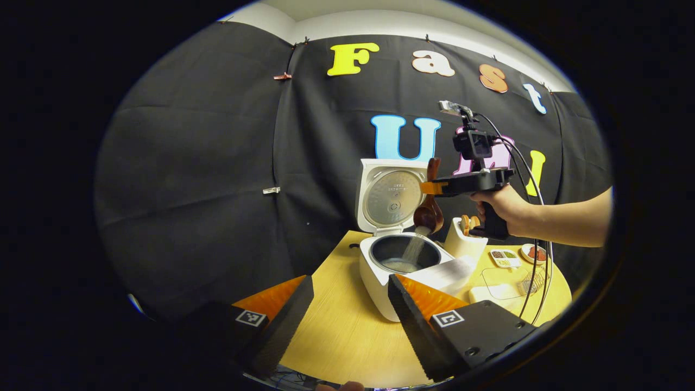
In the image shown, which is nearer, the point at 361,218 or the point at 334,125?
the point at 361,218

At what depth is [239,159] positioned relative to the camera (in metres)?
0.619

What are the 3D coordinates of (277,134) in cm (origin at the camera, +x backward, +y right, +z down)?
(-79.1, -36.6, -37.8)

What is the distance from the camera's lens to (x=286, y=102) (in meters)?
0.759

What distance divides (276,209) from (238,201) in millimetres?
258

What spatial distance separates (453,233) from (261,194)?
2.839 feet

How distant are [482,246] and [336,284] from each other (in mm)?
511

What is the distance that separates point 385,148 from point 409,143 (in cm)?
11.7

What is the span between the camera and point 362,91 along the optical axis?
703 mm

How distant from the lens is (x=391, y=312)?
300mm

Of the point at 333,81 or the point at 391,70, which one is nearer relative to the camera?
the point at 391,70

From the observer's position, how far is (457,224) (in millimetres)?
584

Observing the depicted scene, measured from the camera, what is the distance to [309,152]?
0.842m

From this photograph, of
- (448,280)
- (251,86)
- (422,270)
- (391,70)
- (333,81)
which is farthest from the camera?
(333,81)

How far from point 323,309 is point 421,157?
76.5 centimetres

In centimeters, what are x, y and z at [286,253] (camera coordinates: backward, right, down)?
(-94.6, -37.1, 37.1)

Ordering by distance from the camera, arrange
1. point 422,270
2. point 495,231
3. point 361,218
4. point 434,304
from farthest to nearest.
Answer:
1. point 361,218
2. point 422,270
3. point 495,231
4. point 434,304

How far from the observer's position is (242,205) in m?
0.664

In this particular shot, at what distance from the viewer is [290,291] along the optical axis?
0.348ft

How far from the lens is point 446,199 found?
745 millimetres

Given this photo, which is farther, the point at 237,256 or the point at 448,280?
the point at 237,256

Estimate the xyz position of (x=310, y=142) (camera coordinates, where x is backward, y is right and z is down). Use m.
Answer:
(-0.825, -0.193, -0.323)

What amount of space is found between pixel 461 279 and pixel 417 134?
2.265 ft
